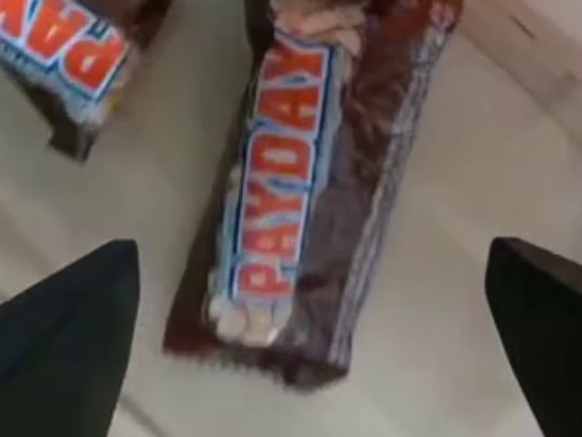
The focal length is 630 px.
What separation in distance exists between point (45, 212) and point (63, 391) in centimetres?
8.3

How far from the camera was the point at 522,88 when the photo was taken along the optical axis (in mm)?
142

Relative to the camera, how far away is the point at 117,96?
0.13 m

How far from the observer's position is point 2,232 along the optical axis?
149 mm

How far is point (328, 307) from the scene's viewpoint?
0.449 ft

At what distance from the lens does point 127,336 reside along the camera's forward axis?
99 mm

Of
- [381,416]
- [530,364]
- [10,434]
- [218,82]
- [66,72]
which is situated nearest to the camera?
[10,434]

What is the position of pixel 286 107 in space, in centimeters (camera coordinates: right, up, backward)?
(-0.1, 2.1, -12.1)

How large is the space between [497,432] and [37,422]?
0.13 meters

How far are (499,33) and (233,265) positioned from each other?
0.255ft

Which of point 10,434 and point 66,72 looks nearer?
point 10,434

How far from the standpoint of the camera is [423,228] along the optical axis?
0.15 metres

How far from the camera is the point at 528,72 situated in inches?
5.56

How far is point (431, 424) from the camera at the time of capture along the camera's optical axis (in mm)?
162

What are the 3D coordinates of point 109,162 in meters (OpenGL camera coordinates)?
(-0.042, 0.013, -0.145)

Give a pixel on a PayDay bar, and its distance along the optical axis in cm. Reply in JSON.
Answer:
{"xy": [313, 189], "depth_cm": 12.6}

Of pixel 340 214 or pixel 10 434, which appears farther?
pixel 340 214

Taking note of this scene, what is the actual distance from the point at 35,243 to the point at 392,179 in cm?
8.5
